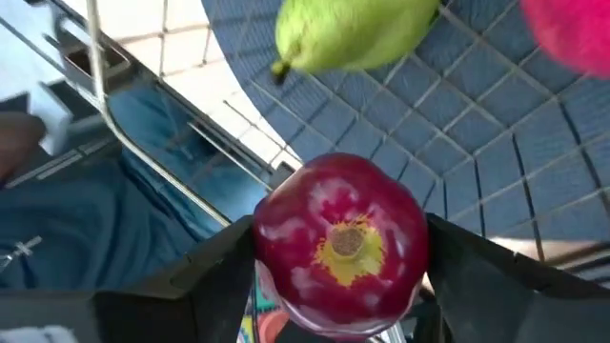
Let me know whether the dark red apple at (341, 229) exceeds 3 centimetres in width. yes
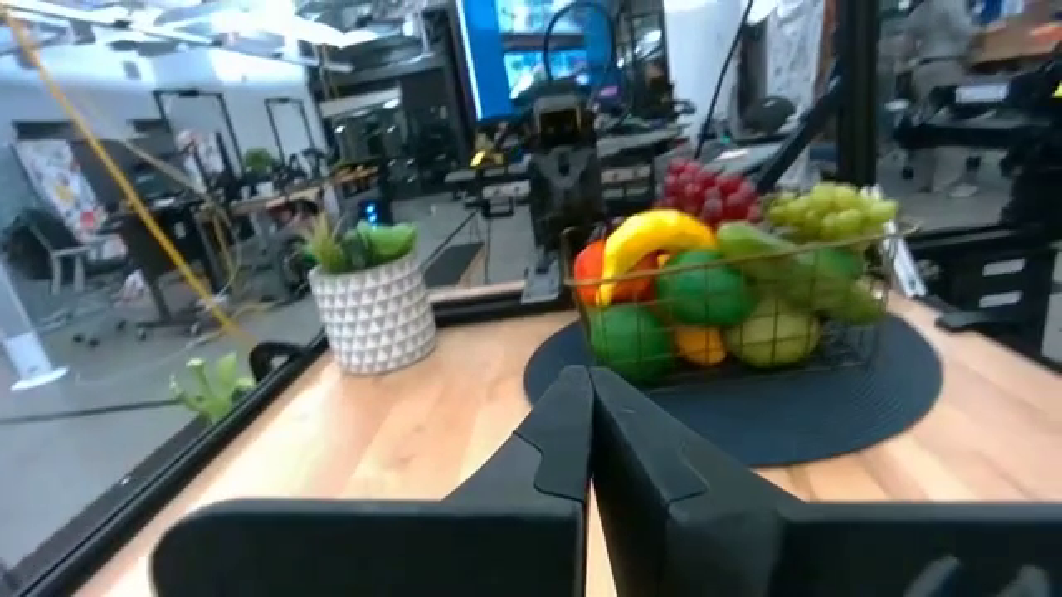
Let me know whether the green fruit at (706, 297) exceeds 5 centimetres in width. yes
